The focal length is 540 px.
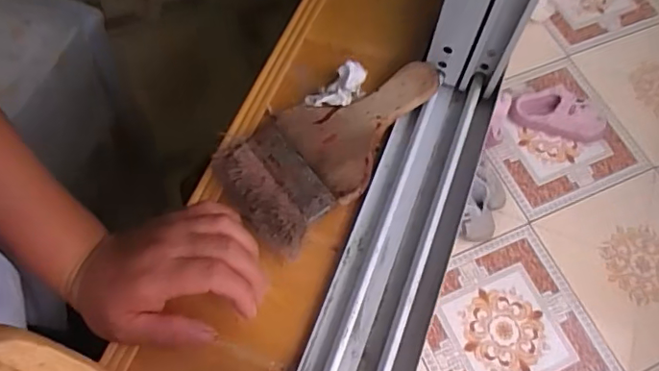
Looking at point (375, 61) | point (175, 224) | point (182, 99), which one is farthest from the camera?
point (182, 99)

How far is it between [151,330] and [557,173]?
4.347ft

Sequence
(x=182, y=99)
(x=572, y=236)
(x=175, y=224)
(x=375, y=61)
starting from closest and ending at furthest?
(x=175, y=224) → (x=375, y=61) → (x=572, y=236) → (x=182, y=99)

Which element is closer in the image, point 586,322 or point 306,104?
point 306,104

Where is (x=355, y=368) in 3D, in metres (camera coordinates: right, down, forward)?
(0.018, 0.125, 0.367)

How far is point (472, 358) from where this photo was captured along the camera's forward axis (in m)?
1.23

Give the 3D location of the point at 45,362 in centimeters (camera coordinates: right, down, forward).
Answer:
(-11.0, 6.9, 20.9)

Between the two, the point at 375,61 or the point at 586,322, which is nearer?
the point at 375,61

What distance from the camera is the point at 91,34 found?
104.4cm

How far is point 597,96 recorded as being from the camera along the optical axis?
59.53 inches

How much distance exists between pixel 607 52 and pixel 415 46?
1.41m

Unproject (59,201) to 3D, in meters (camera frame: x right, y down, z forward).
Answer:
(-0.191, 0.011, 0.379)

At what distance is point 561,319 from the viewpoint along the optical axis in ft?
4.19

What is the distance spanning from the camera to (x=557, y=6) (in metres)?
1.62

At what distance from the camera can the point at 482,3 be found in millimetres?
385

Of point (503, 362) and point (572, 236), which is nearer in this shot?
point (503, 362)

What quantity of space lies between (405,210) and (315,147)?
0.282 ft

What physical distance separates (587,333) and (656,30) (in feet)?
3.28

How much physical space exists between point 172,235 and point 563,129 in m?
1.35

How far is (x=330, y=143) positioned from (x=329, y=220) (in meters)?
0.06

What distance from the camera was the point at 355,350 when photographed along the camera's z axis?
371 millimetres

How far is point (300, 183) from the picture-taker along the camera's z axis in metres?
0.40

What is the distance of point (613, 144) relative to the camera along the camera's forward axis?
145.9cm
